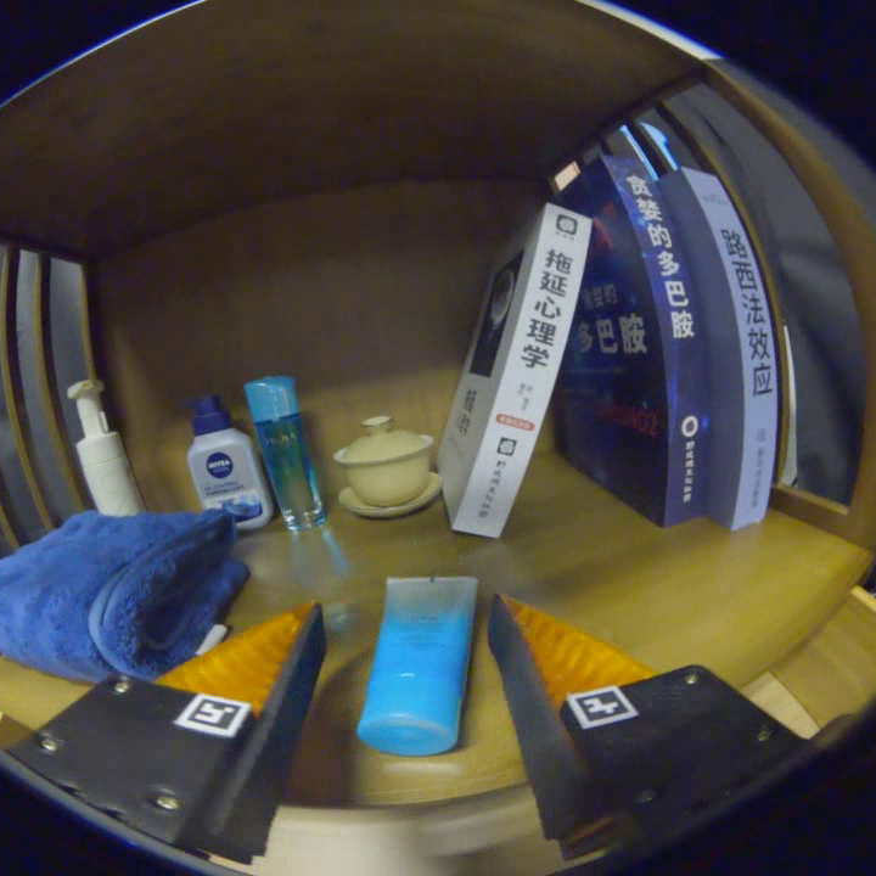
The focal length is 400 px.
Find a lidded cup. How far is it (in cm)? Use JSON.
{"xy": [385, 462], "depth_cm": 28.6}
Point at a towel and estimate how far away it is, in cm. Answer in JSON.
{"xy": [107, 590], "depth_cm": 12.1}
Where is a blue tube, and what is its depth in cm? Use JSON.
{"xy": [417, 663], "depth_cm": 11.3}
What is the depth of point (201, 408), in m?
0.307
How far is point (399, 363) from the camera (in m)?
0.375
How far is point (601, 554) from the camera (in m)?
0.195
